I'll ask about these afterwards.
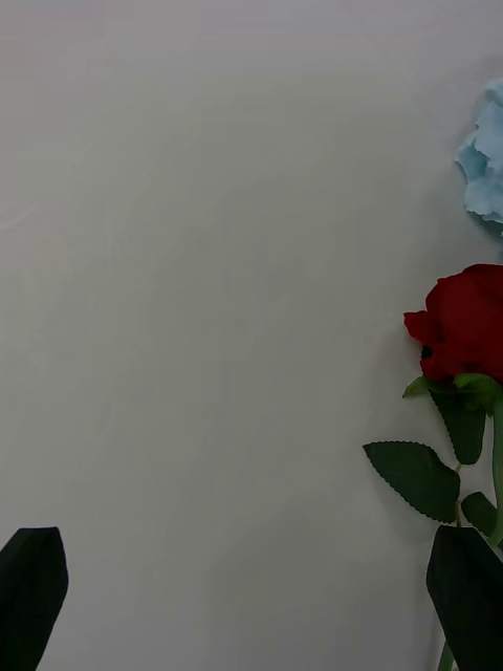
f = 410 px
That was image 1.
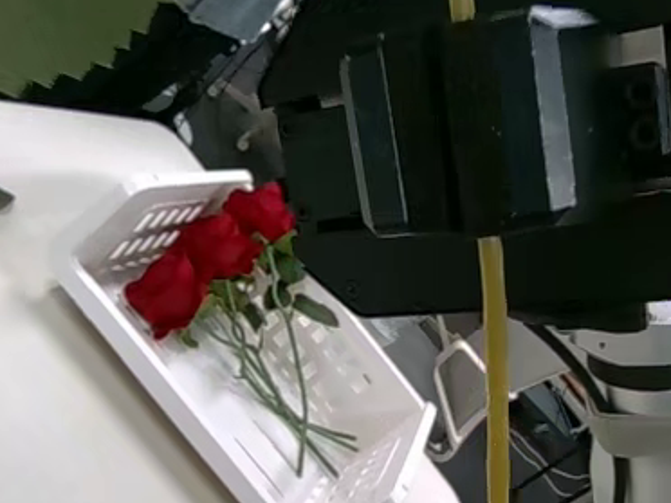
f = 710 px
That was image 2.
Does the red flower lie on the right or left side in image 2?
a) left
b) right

a

